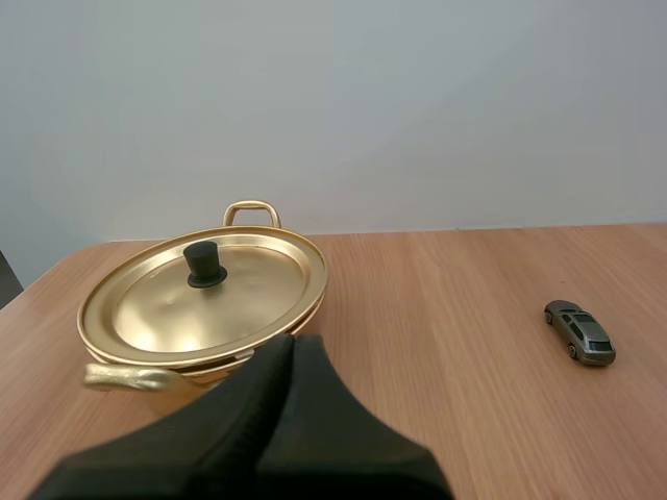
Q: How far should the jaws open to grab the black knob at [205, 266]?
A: approx. 0.020 metres
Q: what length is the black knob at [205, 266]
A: approx. 0.032 metres
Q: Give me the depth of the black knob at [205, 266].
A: approx. 0.272 metres
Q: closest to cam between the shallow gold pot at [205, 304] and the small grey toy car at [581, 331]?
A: the shallow gold pot
